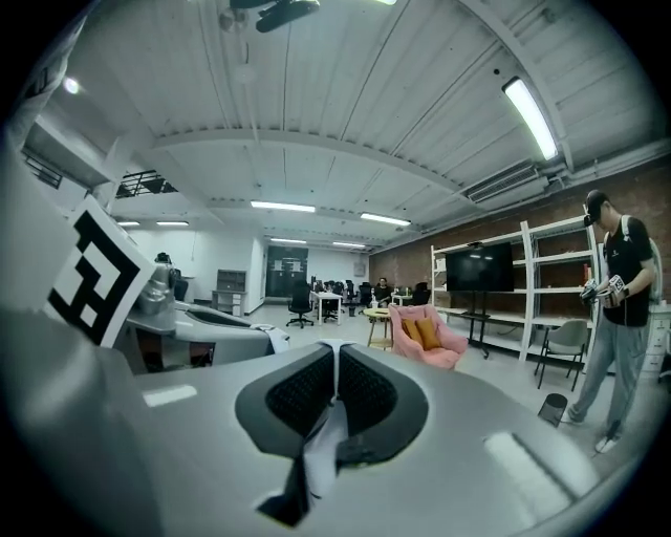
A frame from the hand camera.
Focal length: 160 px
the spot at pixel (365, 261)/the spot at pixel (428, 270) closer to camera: The spot at pixel (428, 270)
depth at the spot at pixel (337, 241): 5.5 m
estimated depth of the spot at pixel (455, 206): 2.8 m
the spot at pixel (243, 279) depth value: 4.1 m
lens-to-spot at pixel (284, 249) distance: 5.6 m
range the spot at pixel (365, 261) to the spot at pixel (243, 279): 4.3 m
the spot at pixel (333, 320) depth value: 4.4 m
